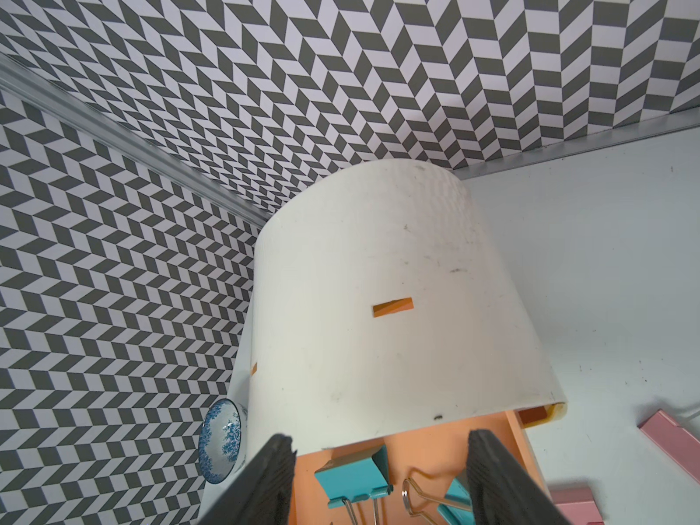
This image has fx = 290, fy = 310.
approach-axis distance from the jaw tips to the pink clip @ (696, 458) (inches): 3
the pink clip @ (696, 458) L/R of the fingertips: right
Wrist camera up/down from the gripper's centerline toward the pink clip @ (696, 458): down
